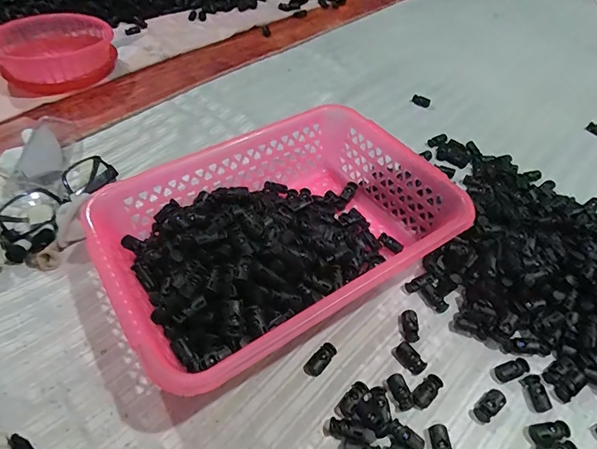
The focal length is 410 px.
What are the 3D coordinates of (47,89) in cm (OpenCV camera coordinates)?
(-38.5, -20.7, 62.0)

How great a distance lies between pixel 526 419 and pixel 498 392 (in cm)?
2.8

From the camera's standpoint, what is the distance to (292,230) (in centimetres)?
34.9

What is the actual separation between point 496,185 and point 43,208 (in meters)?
0.50

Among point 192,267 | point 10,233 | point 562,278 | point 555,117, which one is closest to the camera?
point 192,267

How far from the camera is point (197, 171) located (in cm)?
40.2

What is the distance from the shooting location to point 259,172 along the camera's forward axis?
17.54 inches

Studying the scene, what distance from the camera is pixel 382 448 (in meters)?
0.30

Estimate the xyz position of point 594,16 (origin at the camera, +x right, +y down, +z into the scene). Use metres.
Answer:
(0.631, -0.442, 0.861)

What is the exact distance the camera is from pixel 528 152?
1.736 feet

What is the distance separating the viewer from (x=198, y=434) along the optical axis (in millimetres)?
303

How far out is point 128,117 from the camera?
58.8 cm

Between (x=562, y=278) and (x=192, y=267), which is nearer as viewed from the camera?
(x=192, y=267)

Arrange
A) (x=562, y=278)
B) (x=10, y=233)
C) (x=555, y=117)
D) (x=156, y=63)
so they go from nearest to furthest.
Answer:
(x=562, y=278)
(x=10, y=233)
(x=555, y=117)
(x=156, y=63)

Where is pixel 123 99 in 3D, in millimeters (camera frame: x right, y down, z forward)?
(-272, -194, 626)

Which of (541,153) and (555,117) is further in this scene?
(555,117)

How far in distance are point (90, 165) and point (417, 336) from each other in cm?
40.1

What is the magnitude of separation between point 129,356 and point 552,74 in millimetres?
746

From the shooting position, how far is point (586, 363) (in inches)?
12.98

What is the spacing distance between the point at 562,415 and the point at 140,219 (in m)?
0.40

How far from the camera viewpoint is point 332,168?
0.48 m

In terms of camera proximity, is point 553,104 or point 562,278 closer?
point 562,278

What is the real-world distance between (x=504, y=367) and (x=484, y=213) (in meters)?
0.16
